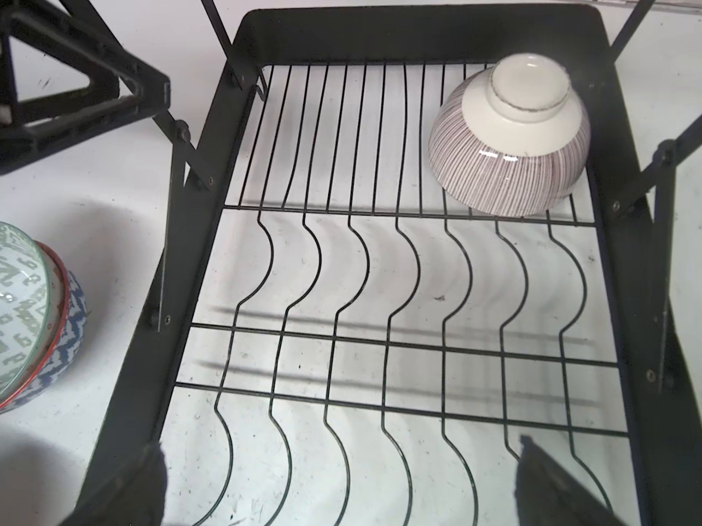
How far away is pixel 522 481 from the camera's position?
9.2 centimetres

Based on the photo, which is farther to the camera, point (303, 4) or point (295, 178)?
point (303, 4)

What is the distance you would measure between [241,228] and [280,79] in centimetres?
15.6

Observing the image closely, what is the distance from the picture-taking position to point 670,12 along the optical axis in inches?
14.21

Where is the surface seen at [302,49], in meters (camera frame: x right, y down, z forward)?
(-0.046, -0.188, 0.339)

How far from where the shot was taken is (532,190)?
25.6 cm

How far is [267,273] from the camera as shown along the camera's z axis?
10.83 inches

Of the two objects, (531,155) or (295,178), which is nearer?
(531,155)

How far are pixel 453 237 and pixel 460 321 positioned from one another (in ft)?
0.197

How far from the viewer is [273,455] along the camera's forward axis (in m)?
0.232

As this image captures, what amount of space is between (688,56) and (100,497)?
19.49 inches

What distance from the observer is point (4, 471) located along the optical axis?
9.94 inches

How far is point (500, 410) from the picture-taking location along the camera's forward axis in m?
0.232

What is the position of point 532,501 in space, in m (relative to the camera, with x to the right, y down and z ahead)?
(0.042, 0.051, 0.087)

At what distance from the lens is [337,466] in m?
0.226

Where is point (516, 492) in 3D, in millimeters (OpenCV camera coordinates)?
(42, 54, 96)

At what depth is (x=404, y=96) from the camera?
0.333 metres

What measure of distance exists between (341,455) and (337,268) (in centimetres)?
11.5

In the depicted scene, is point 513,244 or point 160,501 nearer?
point 160,501

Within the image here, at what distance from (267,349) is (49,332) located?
131mm

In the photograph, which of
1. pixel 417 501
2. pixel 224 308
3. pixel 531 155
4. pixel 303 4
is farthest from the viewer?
pixel 303 4

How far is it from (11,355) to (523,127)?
38.3 cm

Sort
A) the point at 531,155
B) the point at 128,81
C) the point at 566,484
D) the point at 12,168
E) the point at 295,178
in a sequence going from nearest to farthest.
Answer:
the point at 566,484, the point at 12,168, the point at 128,81, the point at 531,155, the point at 295,178
